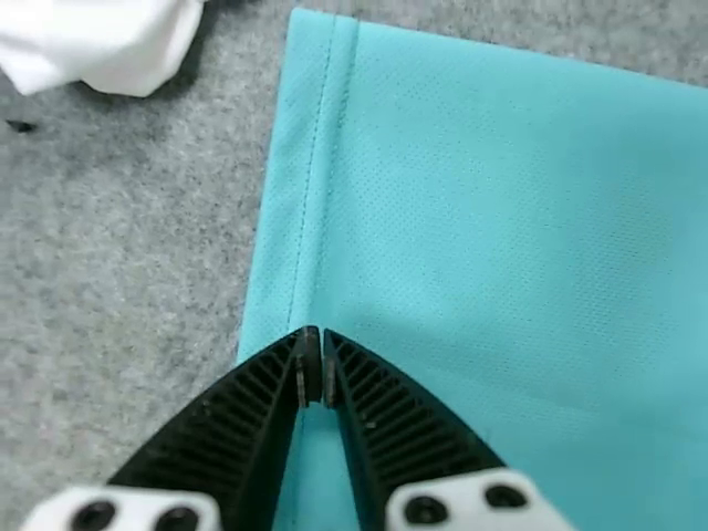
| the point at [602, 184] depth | 14 centimeters. |
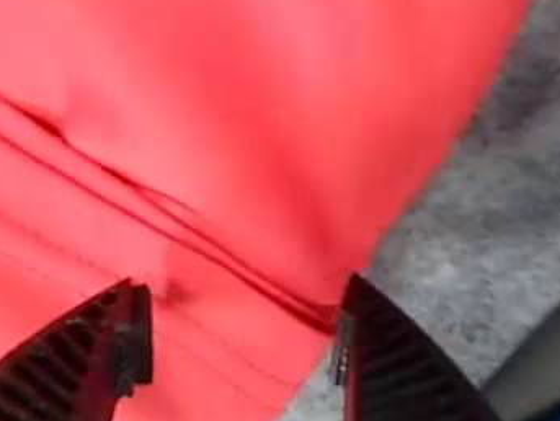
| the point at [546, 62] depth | 12 centimeters. |
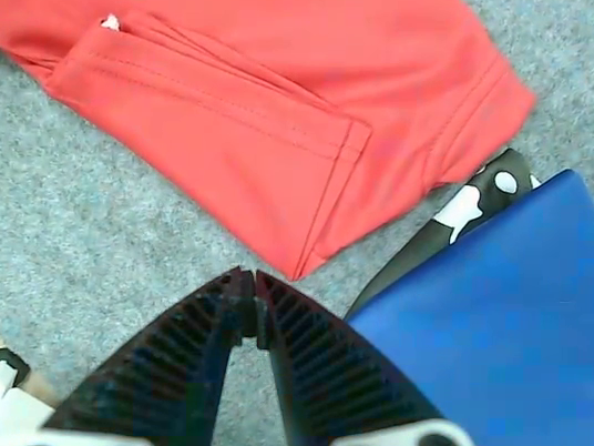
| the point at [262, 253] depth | 24 centimeters. |
